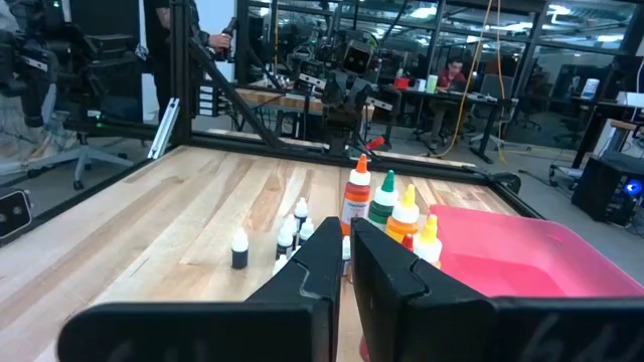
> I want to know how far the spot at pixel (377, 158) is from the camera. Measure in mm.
797mm
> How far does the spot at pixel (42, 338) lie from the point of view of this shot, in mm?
260mm
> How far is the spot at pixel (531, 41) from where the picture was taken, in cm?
428.2cm
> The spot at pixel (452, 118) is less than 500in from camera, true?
yes
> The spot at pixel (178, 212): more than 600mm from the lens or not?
no
